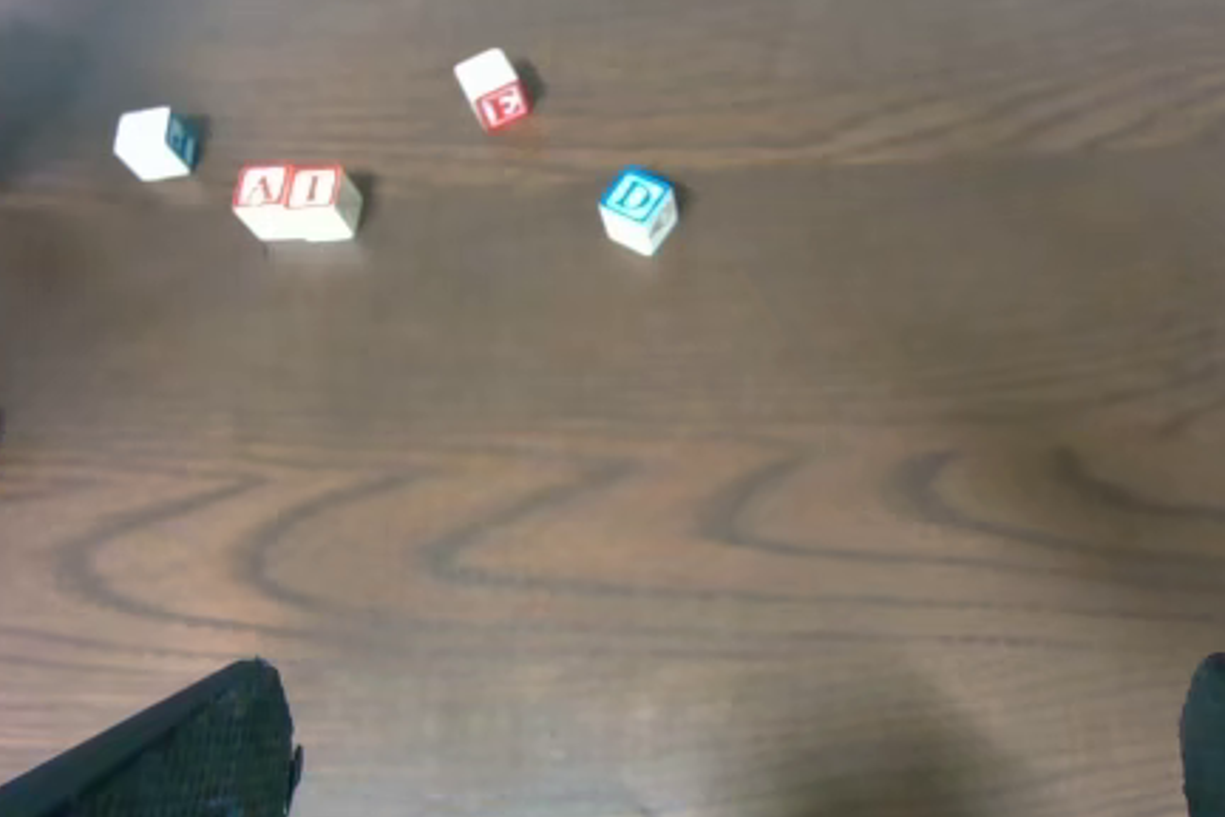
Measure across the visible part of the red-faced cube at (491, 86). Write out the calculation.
Physical size ≈ 4.2 cm
Opposite edges: (476, 55), (509, 121)
Size in the image = √((509 - 476)² + (121 - 55)²) = 74 px
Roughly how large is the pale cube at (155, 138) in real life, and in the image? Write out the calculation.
Physical size ≈ 4.2 cm
Opposite edges: (155, 109), (155, 180)
Size in the image = 180 - 109 = 71 px
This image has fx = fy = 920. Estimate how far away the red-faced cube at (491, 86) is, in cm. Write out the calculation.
Distance from the camera = focal length × physical size / size in the image = 920 × 4.2 / 74 = 52.2 cm
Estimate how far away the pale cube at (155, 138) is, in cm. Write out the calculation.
Distance from the camera = focal length × physical size / size in the image = 920 × 4.2 / 71 = 54.4 cm
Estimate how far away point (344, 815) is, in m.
0.40
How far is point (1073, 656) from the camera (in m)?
0.41
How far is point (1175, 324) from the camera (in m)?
0.47
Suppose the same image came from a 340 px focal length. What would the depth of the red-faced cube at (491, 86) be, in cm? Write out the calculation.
Distance from the camera = focal length × physical size / size in the image = 340 × 4.2 / 74 = 19.3 cm
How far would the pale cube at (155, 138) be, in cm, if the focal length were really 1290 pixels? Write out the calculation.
Distance from the camera = focal length × physical size / size in the image = 1290 × 4.2 / 71 = 76.3 cm
